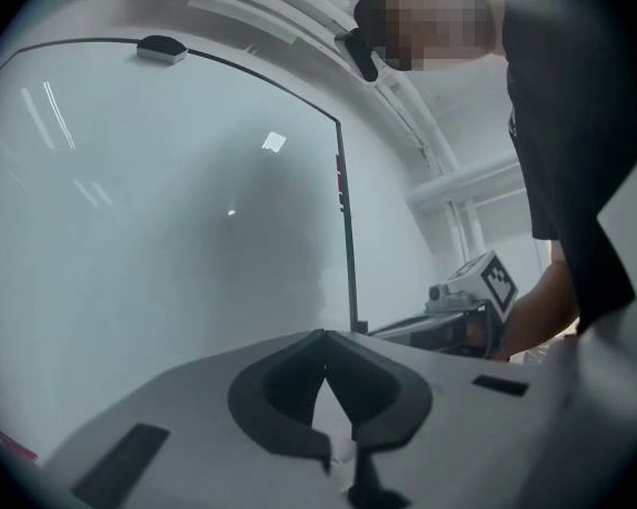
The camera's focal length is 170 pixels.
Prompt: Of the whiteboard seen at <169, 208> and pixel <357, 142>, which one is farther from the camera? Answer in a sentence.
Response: Checking pixel <357, 142> against the whiteboard seen at <169, 208>, the farther from the camera turns out to be pixel <357, 142>.

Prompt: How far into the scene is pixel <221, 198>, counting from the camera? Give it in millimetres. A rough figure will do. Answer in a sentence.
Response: The depth of pixel <221, 198> is 215 mm.

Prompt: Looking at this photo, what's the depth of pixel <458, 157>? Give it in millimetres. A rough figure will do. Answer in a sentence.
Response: The distance between the lens and pixel <458, 157> is 1195 mm.

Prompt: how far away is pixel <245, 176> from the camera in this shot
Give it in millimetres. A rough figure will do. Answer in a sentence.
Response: Relative to the camera, pixel <245, 176> sits at a depth of 242 mm.

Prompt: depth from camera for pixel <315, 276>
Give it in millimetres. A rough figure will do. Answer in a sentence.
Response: The camera sees pixel <315, 276> at a depth of 290 mm.

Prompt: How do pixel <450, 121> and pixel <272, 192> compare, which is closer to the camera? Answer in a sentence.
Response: Between pixel <272, 192> and pixel <450, 121>, the nearer to the camera turns out to be pixel <272, 192>.

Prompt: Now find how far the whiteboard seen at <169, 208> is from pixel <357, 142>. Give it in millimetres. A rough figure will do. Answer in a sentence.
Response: The straight-line distance between pixel <357, 142> and the whiteboard seen at <169, 208> is 1319 mm.

